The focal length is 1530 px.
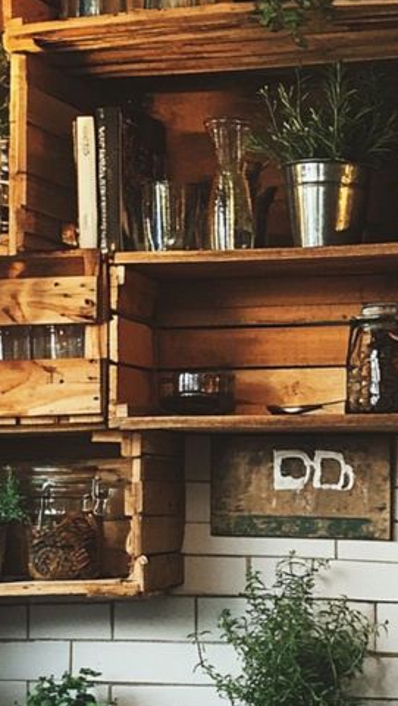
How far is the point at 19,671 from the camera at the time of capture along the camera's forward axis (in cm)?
323

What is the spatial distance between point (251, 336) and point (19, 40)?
0.73m

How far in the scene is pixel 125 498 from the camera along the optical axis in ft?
9.90

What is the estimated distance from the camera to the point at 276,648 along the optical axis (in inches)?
114

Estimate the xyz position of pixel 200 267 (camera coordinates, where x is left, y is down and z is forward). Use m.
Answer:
(0.00, -0.16, 2.95)

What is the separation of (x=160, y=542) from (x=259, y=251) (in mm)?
618

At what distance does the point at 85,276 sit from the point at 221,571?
2.21ft

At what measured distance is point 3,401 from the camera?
2.95 metres

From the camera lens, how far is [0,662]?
3.24m

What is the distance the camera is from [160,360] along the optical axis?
10.4 ft

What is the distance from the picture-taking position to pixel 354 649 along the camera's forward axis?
2905 millimetres

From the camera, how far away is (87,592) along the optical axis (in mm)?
2859

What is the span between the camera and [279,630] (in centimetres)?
293

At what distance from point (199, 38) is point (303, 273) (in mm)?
503

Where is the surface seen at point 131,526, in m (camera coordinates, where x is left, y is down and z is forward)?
(0.13, 0.33, 2.90)

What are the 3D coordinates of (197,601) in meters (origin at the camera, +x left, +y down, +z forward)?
(0.00, 0.51, 3.12)

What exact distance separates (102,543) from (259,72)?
3.28 ft

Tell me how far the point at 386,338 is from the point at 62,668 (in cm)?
103
